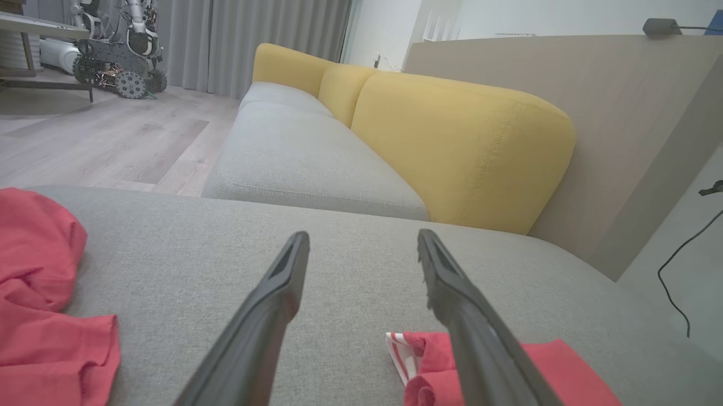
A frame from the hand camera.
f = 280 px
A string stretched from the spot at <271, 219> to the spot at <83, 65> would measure 2.834m.
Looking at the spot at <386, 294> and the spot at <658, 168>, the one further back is the spot at <658, 168>.
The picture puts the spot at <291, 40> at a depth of 3.105m.
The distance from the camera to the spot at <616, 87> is 0.679m.
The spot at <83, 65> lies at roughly 2.009m from the camera.
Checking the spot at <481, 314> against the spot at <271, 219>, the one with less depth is the spot at <481, 314>.
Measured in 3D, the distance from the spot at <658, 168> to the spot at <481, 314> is 0.864m.
